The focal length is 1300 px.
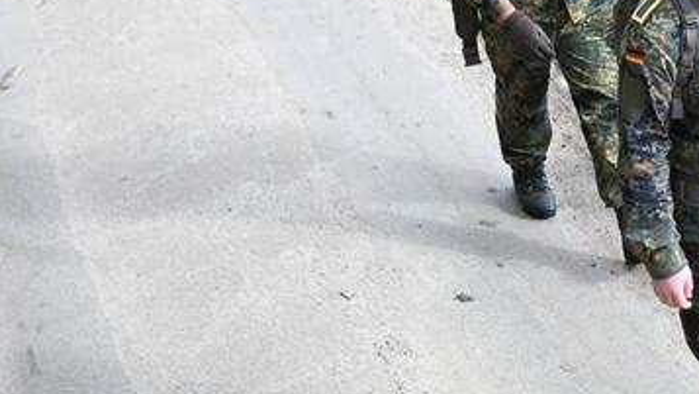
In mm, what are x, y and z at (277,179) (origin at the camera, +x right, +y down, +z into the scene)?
(-351, -85, 6254)

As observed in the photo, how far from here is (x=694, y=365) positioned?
5.07 meters

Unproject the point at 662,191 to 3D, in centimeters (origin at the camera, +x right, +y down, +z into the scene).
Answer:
(96, -2, 414)

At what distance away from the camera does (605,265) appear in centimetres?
563

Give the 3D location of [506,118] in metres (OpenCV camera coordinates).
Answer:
(0.68, -0.34, 5.76)

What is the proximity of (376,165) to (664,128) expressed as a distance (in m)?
2.35

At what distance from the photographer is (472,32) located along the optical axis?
563cm

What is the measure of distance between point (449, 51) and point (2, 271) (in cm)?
280

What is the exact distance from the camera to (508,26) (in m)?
5.22

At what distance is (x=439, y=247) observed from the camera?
5.78m

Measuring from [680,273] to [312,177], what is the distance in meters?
2.48

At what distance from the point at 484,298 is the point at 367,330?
523 millimetres

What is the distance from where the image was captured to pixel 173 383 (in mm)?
5086

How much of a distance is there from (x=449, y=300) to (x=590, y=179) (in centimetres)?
110

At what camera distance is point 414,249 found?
227 inches

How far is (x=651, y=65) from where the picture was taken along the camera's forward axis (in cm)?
405

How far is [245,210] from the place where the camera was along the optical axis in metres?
6.05
